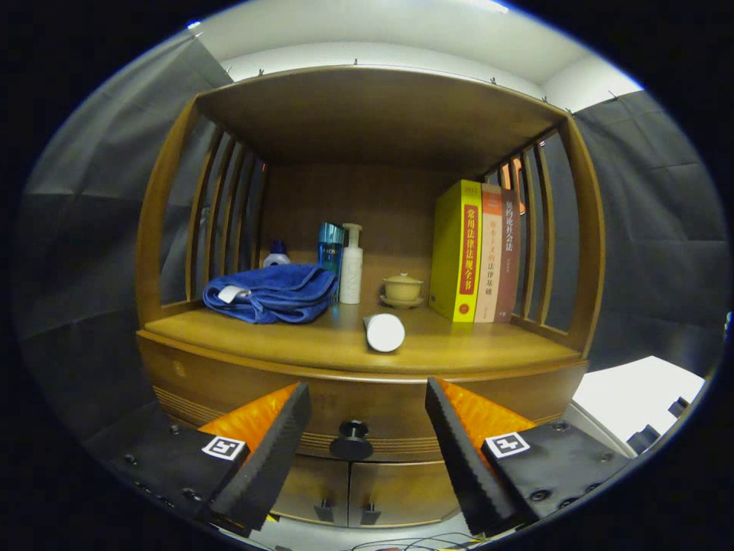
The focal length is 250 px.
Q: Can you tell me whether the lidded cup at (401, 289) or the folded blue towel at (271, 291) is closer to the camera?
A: Pretty sure it's the folded blue towel.
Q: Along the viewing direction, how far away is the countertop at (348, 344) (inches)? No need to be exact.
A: About 10 inches from the camera.
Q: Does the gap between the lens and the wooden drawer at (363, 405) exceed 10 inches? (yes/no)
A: no
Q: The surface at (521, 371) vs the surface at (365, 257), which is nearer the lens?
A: That's the surface at (521, 371).
